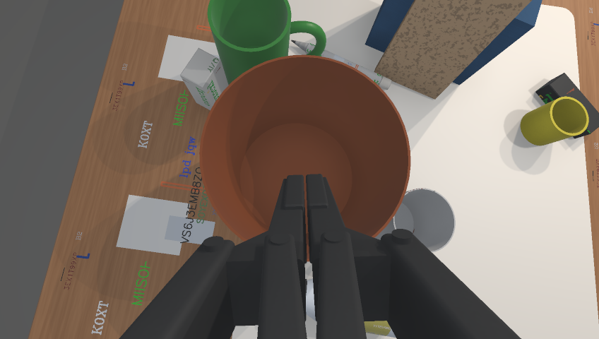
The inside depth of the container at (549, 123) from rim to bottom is 37 mm.
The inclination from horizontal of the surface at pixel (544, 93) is 90°.
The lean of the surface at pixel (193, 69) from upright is 90°.
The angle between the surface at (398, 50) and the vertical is 11°.
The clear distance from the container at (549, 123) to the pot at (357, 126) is 197 mm.
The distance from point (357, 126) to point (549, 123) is 210 mm.
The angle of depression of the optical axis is 78°.
